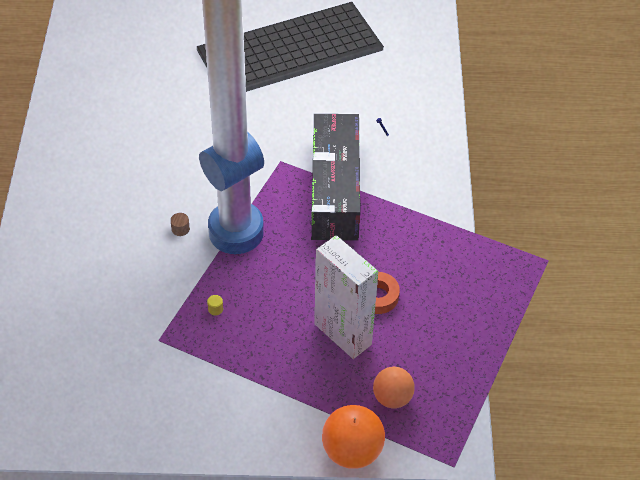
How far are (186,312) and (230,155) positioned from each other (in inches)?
9.79

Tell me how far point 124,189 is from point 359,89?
0.44 meters

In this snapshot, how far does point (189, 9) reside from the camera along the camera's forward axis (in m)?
2.14

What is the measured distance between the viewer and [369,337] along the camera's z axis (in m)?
1.67

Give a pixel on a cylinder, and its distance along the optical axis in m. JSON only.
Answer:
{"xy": [180, 224], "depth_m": 1.795}

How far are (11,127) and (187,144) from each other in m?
1.12

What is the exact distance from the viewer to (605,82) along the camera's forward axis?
9.935 feet

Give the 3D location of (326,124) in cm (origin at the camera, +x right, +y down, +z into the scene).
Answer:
(1.0, -18.3, 186.6)

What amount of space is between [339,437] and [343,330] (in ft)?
0.59

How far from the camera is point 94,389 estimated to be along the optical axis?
163.9 centimetres

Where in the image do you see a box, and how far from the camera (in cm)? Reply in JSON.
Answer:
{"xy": [345, 296], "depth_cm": 158.1}

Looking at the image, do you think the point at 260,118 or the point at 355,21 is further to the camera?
the point at 355,21

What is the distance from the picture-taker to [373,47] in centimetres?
206.1

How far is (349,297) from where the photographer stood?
5.163 ft

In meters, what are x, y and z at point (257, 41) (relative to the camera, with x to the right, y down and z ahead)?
(-0.109, -0.347, 2.061)

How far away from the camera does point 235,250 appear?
1776 millimetres

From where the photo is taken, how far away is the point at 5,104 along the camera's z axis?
2.95 meters

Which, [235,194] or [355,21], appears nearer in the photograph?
[235,194]

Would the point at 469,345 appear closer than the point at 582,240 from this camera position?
Yes
